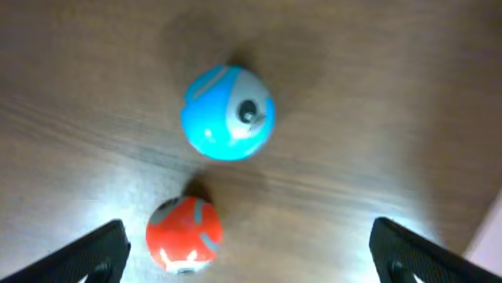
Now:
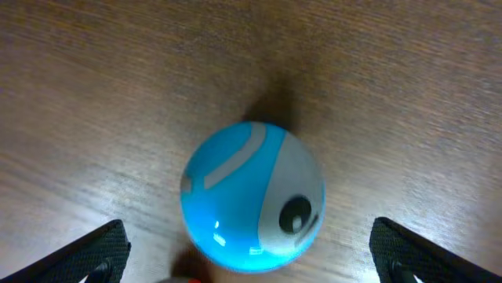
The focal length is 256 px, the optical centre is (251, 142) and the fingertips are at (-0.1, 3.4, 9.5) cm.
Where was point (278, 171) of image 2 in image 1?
[237, 86]
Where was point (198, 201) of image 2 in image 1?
[192, 109]
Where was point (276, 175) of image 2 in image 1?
[236, 88]
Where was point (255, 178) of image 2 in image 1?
[223, 91]
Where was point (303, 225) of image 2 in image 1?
[252, 116]
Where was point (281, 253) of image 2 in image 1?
[244, 137]
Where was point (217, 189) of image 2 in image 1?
[200, 99]
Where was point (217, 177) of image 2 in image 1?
[199, 93]
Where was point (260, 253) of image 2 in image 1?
[230, 140]
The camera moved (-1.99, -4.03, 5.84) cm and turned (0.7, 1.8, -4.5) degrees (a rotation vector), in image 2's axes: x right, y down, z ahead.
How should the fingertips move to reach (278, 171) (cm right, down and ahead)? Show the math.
In image 1: (237, 86)
Lens distortion: small
Corrected for the turn = (237, 86) rotated by (-0.7, -1.8, 4.5) degrees = (233, 88)
Shift in y = 88 − 171 = -83 px
Pixels from centre = 88 − 142 = -54 px
Depth = (focal length × move down − pixels from centre × move ahead) ÷ shift = (256 × (-4.03) − (-54) × 5.84) ÷ (-83) = (-1031.68 − (-315.36)) ÷ (-83) = -716.32 ÷ (-83) = 8.6 cm
Right of the camera = (x − centre x) × depth ÷ focal length = (278 − 251) × 8.6 ÷ 256 = 0.9 cm
Down from the camera = (y − centre y) × depth ÷ focal length = (171 − 142) × 8.6 ÷ 256 = 1.0 cm
Offset = (right, down, depth) − fingertips = (0.9, 1.0, 8.6) − (-0.1, 3.4, 9.5) = (1.0, -2.4, -0.9) cm
If I closed now, would that point be between the fingertips? no
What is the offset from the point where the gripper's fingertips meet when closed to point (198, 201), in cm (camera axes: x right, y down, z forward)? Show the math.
In image 1: (192, 109)
Lens distortion: small
Corrected for the turn = (192, 109) rotated by (-0.7, -1.8, 4.5) degrees = (186, 107)
Shift in y = 107 − 201 = -94 px
Pixels from centre = 107 − 142 = -35 px
Depth = (focal length × move down − pixels from centre × move ahead) ÷ shift = (256 × (-4.03) − (-35) × 5.84) ÷ (-94) = (-1031.68 − (-204.4)) ÷ (-94) = -827.28 ÷ (-94) = 8.8 cm
Right of the camera = (x − centre x) × depth ÷ focal length = (198 − 251) × 8.8 ÷ 256 = -1.8 cm
Down from the camera = (y − centre y) × depth ÷ focal length = (201 − 142) × 8.8 ÷ 256 = 2.0 cm
Offset = (right, down, depth) − fingertips = (-1.8, 2.0, 8.8) − (-0.1, 3.4, 9.5) = (-1.7, -1.4, -0.7) cm
If I closed now, would that point be between the fingertips? maybe
